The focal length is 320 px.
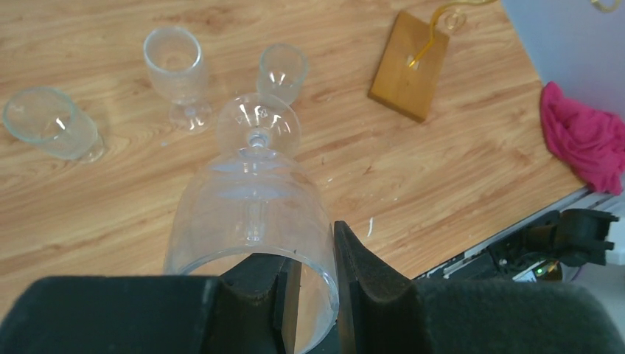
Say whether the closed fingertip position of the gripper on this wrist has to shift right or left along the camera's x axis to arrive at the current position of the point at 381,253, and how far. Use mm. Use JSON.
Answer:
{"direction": "right", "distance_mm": 109}

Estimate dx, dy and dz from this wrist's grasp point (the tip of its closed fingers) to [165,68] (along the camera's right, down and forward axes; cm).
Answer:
(-17.4, -14.6, 21.2)

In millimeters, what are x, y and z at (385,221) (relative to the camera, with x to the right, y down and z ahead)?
(117, 72, 558)

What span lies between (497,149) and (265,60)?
1.653 ft

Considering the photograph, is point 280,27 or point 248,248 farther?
point 280,27

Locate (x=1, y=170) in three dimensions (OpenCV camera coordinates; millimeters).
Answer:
(-434, -13, 431)

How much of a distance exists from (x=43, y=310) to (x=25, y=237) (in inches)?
21.19

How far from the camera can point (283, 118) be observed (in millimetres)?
249

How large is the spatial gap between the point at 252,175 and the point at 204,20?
0.537m

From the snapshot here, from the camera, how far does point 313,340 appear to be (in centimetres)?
11.6

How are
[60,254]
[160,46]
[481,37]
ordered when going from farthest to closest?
[481,37]
[60,254]
[160,46]

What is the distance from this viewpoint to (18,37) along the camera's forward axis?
18.57 inches

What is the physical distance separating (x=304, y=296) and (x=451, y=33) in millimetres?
746

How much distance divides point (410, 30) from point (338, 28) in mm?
150

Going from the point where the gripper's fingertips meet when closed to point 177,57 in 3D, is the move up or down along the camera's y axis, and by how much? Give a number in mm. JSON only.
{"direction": "up", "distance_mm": 160}

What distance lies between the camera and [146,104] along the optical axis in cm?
49.8

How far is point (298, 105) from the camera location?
1.848 feet

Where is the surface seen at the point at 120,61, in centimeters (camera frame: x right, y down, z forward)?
(-31.5, -18.9, 50.2)

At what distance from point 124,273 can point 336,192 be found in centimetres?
34.7

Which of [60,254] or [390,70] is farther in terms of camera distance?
[390,70]

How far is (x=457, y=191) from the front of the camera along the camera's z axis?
609 millimetres

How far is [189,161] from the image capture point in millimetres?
496

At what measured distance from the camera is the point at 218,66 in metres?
0.542

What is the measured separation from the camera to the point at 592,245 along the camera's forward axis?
48.0 cm

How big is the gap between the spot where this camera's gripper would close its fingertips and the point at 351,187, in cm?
41.1

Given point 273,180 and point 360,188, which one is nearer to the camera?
point 273,180

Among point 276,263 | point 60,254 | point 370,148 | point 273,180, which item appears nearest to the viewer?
point 276,263
